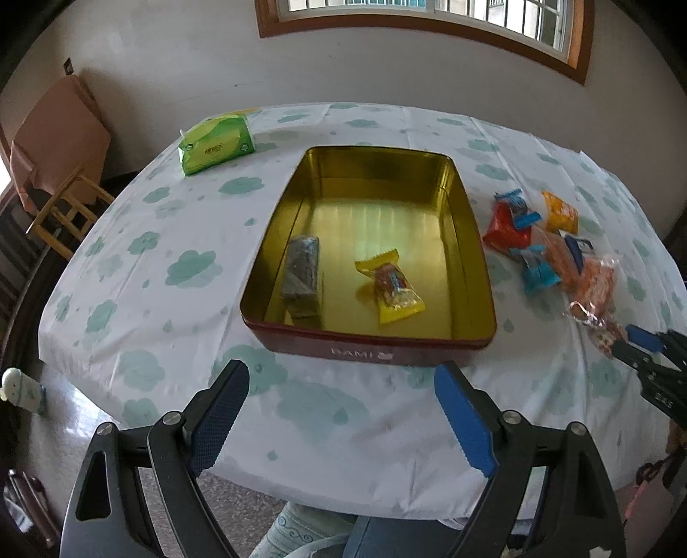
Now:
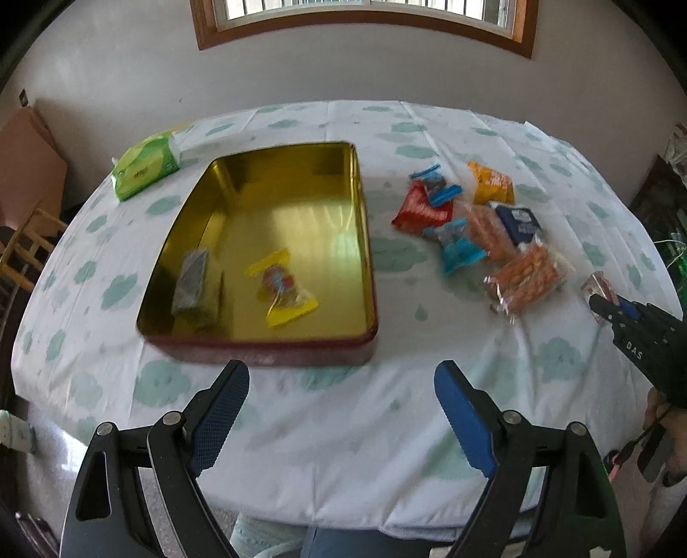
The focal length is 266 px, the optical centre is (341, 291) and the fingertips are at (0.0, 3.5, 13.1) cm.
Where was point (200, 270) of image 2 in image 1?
[311, 258]
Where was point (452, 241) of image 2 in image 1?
[536, 264]
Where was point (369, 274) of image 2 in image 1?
[487, 286]
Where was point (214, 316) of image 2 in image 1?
[319, 306]
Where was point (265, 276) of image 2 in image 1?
[378, 274]
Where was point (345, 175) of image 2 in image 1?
[435, 185]
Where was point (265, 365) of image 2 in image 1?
[377, 360]
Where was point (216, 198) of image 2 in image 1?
[306, 187]
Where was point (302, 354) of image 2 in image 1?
[411, 353]
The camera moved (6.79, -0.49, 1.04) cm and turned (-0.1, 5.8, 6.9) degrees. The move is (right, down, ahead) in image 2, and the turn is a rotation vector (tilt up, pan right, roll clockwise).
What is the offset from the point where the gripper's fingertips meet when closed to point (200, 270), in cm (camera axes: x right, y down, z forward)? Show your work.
Match in image 1: (311, 258)
Lens distortion: too large to triangulate
Estimated depth ≈ 19.3 cm
Right of the camera ≈ -11.4 cm
Down from the camera ≈ -1.7 cm
From the fingertips = (right, down, depth) − fingertips = (-11.4, -1.7, 19.3) − (0.0, 3.5, 13.1) = (-11.4, -5.2, 6.2) cm
Would the fingertips close on that exact spot? no
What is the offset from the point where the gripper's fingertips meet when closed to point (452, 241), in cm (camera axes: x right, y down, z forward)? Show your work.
Match in image 1: (536, 264)
Lens distortion: too large to triangulate
Estimated depth ≈ 22.0 cm
Right of the camera ≈ 9.9 cm
Down from the camera ≈ -4.5 cm
From the fingertips = (right, down, depth) − fingertips = (9.9, -4.5, 22.0) − (0.0, 3.5, 13.1) = (9.9, -8.0, 8.9) cm
Would the fingertips close on that exact spot? no
